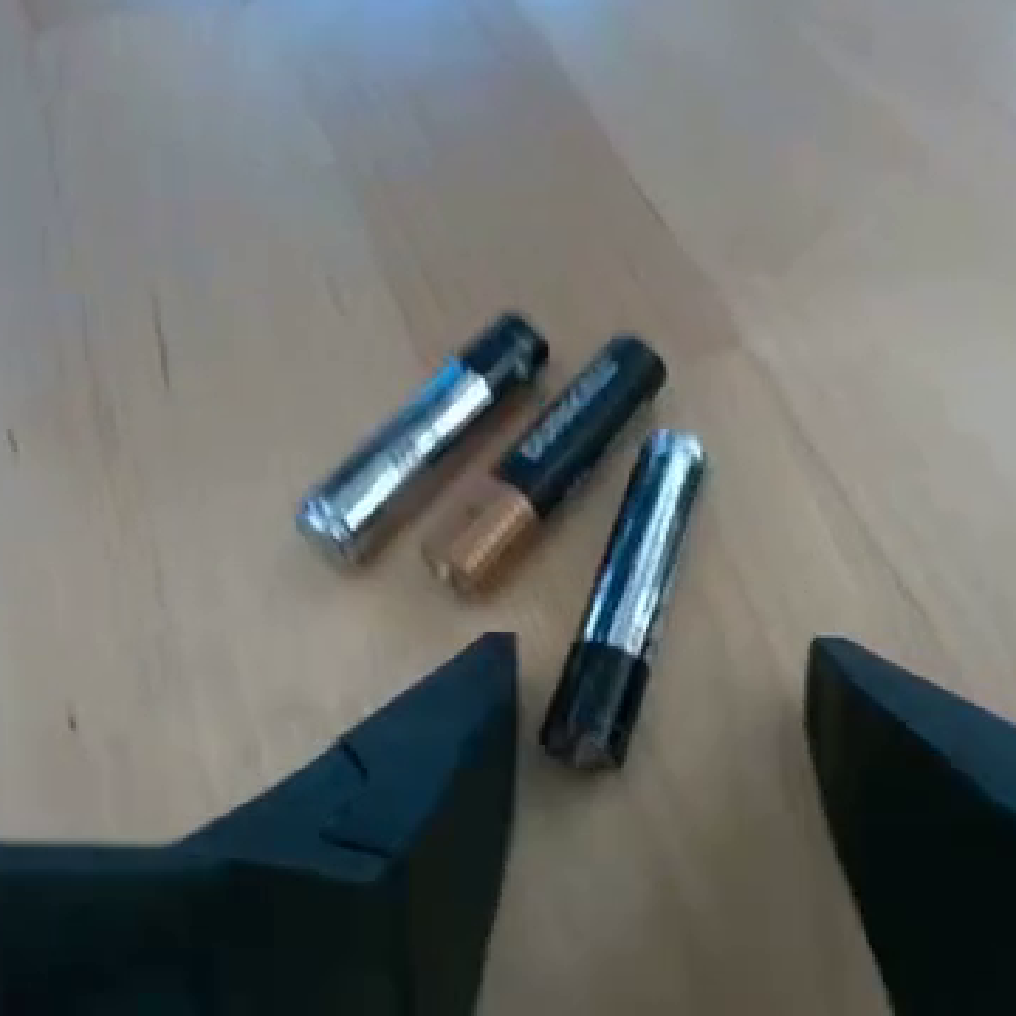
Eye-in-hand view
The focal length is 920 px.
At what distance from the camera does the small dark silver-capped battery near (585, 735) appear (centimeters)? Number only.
10.2
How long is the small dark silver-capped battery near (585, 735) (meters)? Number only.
0.045
